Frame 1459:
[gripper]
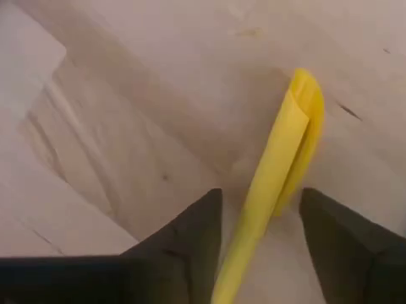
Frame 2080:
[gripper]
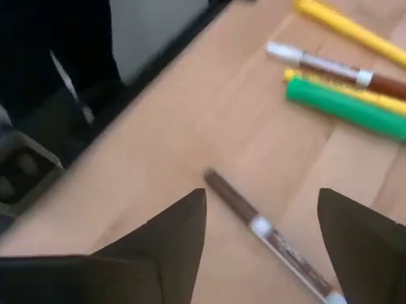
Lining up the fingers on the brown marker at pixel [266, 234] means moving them 1 cm right and 5 cm down.
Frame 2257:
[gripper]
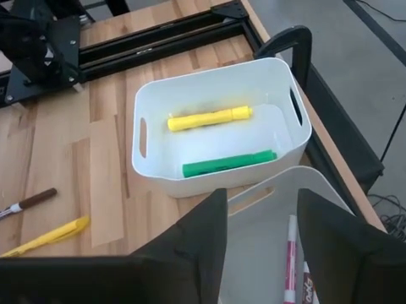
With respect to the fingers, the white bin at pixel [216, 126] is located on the left.
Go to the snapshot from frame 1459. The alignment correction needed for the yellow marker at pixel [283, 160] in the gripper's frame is 0 cm right and 2 cm up.
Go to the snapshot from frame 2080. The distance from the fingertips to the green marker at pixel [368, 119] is 13 cm.
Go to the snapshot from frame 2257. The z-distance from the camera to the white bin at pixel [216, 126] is 40 cm.
